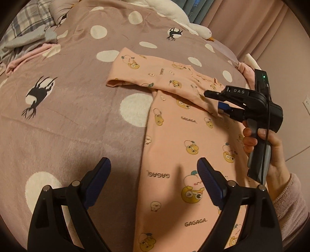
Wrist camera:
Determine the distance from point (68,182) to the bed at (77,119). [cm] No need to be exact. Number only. 8
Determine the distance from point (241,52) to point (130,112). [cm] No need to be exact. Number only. 164
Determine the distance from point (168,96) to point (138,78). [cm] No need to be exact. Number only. 7
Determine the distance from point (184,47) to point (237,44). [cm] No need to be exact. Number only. 117
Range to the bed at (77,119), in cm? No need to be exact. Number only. 14
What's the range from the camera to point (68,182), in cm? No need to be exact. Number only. 9
